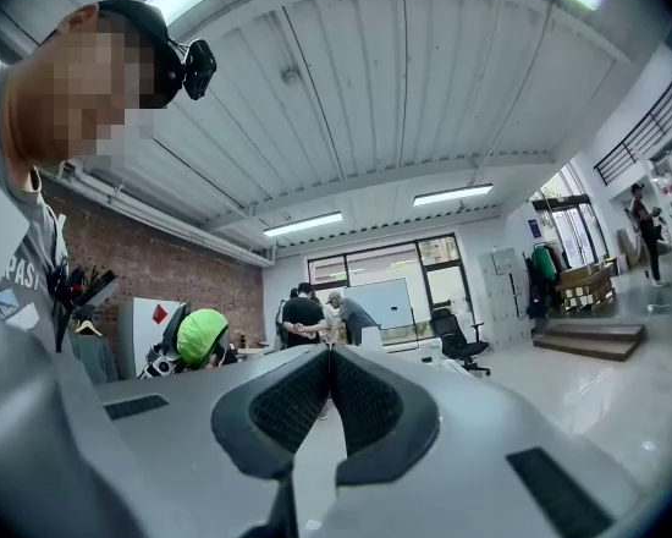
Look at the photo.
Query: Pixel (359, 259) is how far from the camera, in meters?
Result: 4.191 meters
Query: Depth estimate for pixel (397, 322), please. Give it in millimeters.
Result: 3235 millimeters
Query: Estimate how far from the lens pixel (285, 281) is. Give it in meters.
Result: 4.193 meters
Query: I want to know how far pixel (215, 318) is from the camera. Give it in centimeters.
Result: 27.1 centimeters
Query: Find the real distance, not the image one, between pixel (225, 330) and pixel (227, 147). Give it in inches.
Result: 73.0 inches
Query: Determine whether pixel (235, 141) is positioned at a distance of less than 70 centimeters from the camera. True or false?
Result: false
